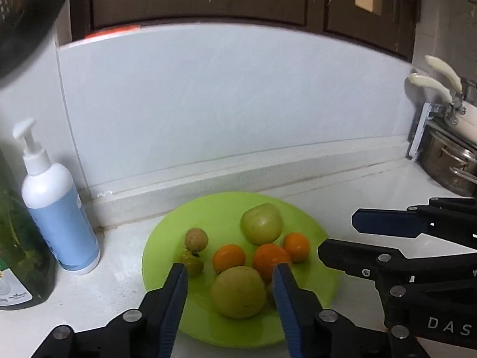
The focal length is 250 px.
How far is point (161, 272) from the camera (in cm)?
24.7
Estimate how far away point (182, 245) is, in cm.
28.4
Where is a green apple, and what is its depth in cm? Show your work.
Location: (261, 224)
Edge pixels: (243, 233), (281, 217)
Size in pixels = sqrt((281 - 243)**2 + (233 - 217)**2) = 41 px
Actual size ~ 4.8 cm
Depth = focal length * actual size / size in pixels = 250 * 4.8 / 41 = 29.3 cm
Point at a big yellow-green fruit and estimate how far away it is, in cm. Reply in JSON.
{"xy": [238, 294], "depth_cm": 19.8}
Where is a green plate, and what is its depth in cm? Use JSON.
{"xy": [218, 213], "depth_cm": 32.9}
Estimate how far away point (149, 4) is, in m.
0.233
